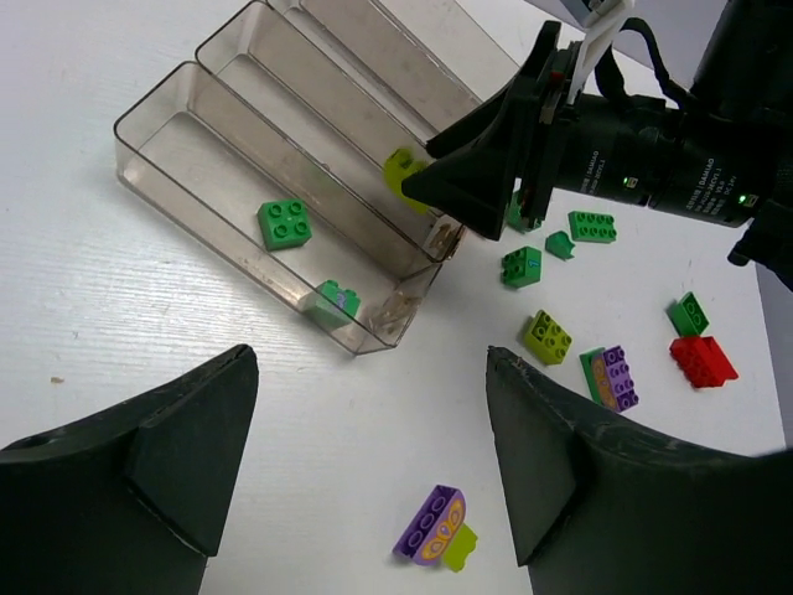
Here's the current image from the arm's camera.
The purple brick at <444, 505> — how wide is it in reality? 3.3 centimetres
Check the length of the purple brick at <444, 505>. 6.1 centimetres
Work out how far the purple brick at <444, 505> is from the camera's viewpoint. 37.5 centimetres
